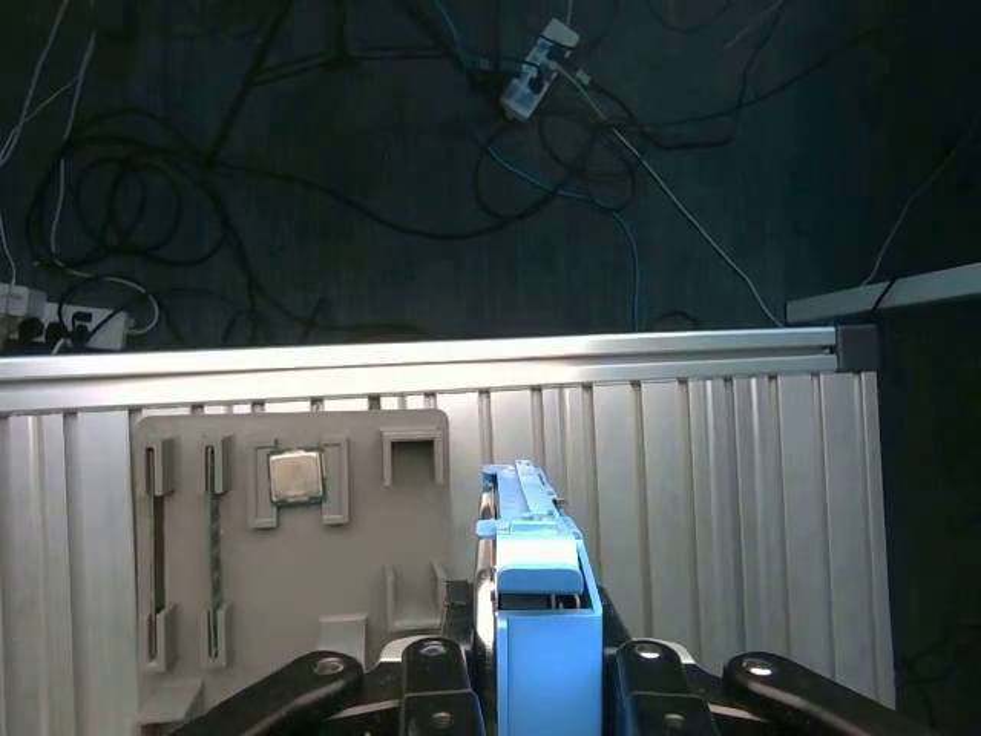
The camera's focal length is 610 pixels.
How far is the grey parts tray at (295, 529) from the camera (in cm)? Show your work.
Actual size ≈ 20.0 cm
Opposite edges: (136, 571), (440, 561)
Size in pixels = √((440 − 136)² + (571 − 561)²) = 304 px
Distance = focal length × actual size ÷ size in pixels = 610 × 20.0 ÷ 304 = 40.1 cm
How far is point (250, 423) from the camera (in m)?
0.410
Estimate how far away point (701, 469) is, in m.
0.477
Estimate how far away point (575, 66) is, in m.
1.355
